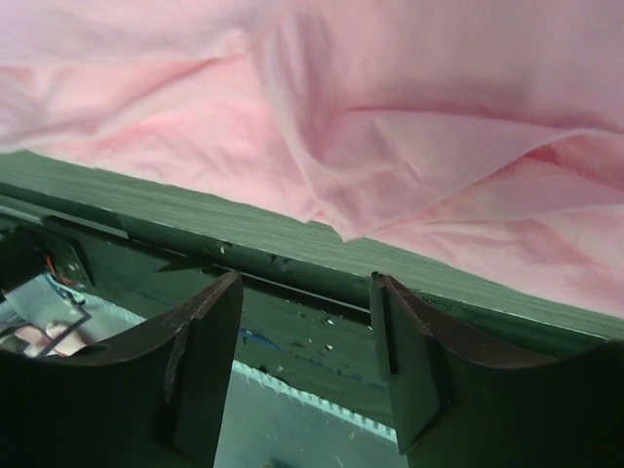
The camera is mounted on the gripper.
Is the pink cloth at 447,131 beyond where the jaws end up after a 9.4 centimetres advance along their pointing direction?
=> No
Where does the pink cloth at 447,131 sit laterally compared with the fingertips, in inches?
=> 2.2 inches to the right
